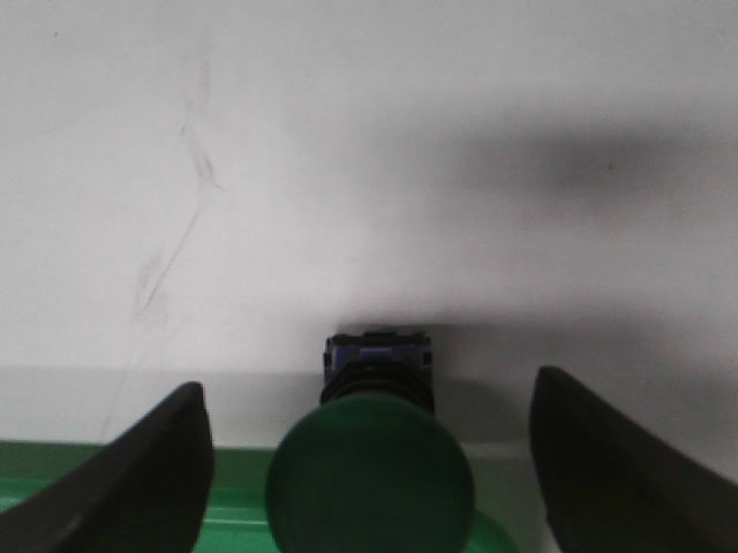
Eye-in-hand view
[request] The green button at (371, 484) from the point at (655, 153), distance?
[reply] 131 millimetres
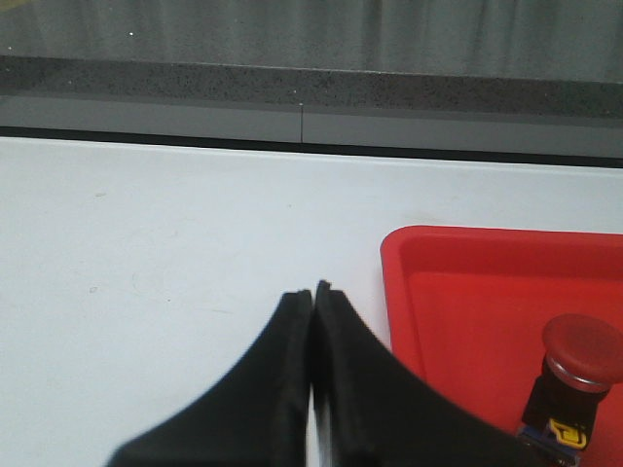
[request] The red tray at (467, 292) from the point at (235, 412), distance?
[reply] 316 millimetres
